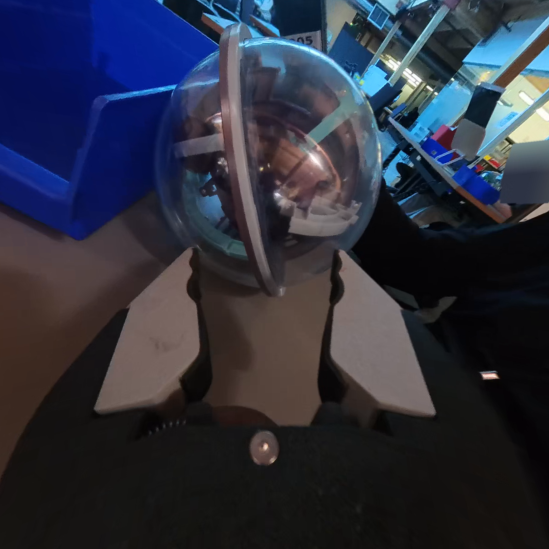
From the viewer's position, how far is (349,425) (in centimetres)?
6.9

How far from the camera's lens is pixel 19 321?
0.417ft

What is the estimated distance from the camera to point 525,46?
3071mm

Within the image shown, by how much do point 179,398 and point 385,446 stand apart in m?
0.05

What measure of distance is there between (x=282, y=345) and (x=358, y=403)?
5.51 inches

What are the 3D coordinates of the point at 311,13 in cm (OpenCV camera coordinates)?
(3.3, -23.4, 22.3)

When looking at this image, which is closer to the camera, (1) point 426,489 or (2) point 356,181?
(1) point 426,489

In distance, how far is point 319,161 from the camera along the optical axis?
125 mm

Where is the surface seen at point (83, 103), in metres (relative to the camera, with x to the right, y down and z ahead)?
(-0.208, -0.187, 0.265)

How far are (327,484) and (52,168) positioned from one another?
267mm

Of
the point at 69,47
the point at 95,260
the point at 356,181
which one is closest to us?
the point at 356,181

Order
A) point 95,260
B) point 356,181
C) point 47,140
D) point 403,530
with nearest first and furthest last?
1. point 403,530
2. point 356,181
3. point 95,260
4. point 47,140

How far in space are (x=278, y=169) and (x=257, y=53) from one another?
0.06 meters

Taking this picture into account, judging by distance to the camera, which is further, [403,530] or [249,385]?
[249,385]

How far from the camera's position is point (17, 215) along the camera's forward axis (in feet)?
0.52

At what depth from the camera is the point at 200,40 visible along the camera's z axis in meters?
0.30

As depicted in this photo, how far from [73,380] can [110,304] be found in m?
0.10

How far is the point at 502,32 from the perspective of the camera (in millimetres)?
4907

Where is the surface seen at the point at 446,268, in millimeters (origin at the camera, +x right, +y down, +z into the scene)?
(274, -11, 410)

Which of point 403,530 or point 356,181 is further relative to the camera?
point 356,181

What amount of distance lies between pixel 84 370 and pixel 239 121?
102 millimetres

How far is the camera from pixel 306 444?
5.1 cm

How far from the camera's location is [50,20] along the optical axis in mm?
255
